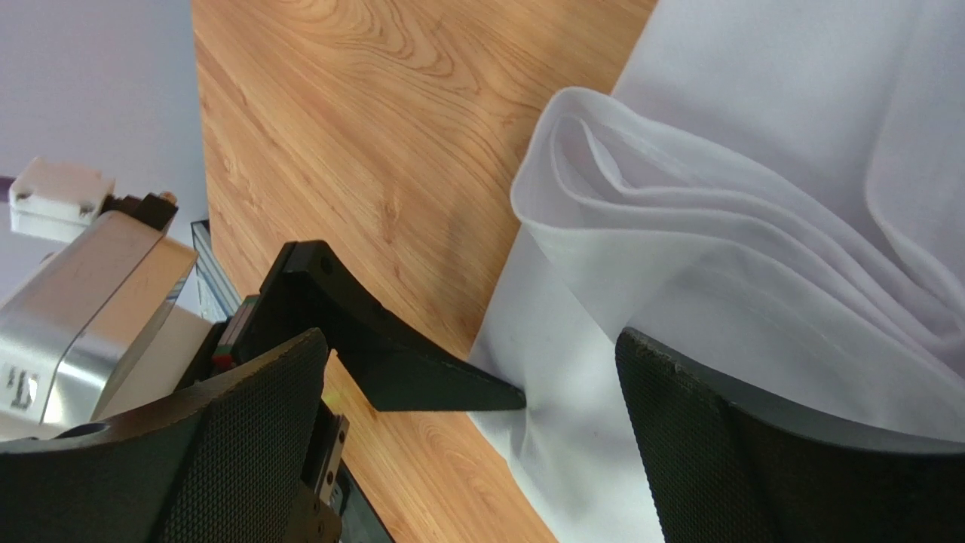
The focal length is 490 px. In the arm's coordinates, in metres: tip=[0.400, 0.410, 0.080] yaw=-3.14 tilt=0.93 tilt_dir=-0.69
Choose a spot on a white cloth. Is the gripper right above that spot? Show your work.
White cloth: at (739, 193)
Going straight down, the gripper lands at: (561, 288)
Offset right in the image ~ 0.052 m
Offset up in the image ~ 0.041 m
Image right, in the arm's axes = (cos(yaw), sin(yaw)) = (cos(-3.14), sin(-3.14)) = (-1.000, -0.002)
Image up, in the arm's axes = (-sin(yaw), cos(yaw)) = (0.002, -1.000)
Move = offset right * image right + offset up * image up = 0.052 * (-1.000, -0.002) + 0.041 * (0.002, -1.000) = (-0.052, -0.041) m
Target = tip + move = (0.400, 0.410) + (-0.052, -0.041) = (0.348, 0.369) m
Distance to move = sqrt((-0.052)**2 + (-0.041)**2) = 0.066 m
Lined up (within 0.02 m)? 0.066 >= 0.02, so no
